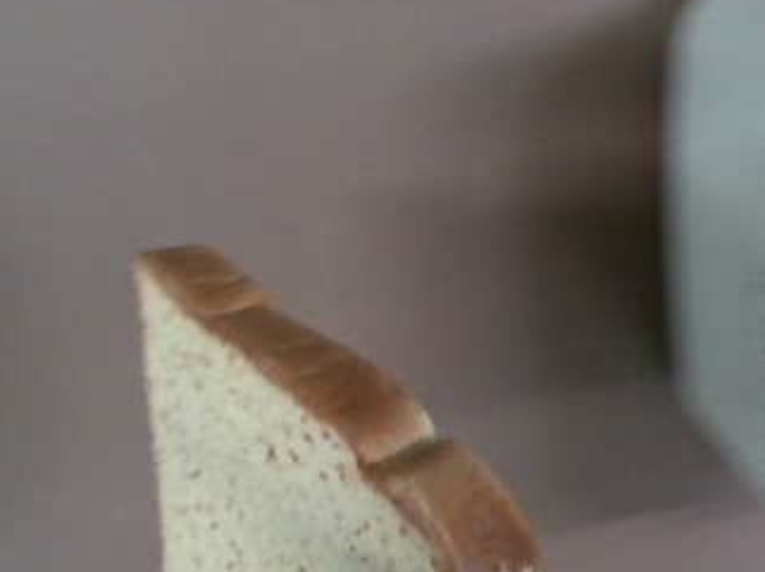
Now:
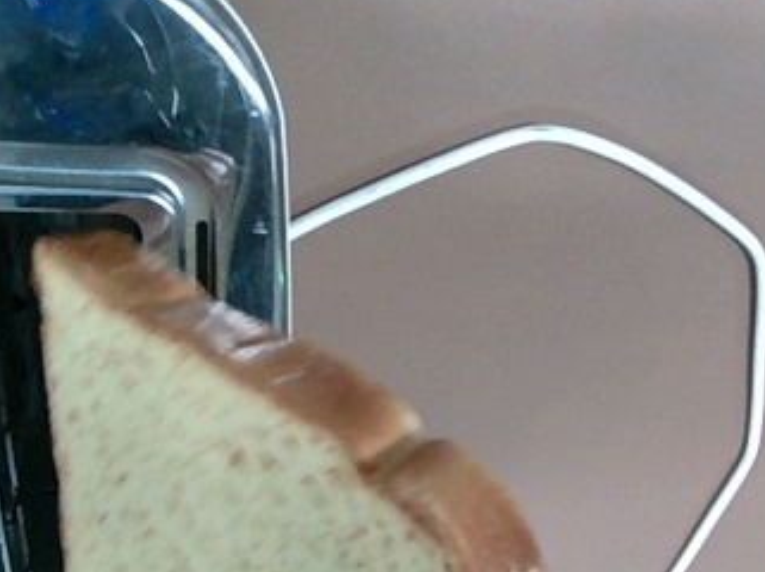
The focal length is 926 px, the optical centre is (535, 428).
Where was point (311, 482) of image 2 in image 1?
moved
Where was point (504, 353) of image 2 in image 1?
out of view
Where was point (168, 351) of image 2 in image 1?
moved
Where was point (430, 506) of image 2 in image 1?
moved
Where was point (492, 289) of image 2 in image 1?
out of view
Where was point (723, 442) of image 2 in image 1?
out of view
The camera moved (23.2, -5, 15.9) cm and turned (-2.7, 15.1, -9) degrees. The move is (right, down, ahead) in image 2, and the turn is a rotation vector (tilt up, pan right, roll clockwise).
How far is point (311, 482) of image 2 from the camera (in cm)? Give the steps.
Same point in image 1: it moved, so can't triangulate
Depth: about 16.0 cm
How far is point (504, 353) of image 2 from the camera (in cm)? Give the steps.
Same point in image 1: out of view, so can't triangulate
Depth: about 47.9 cm
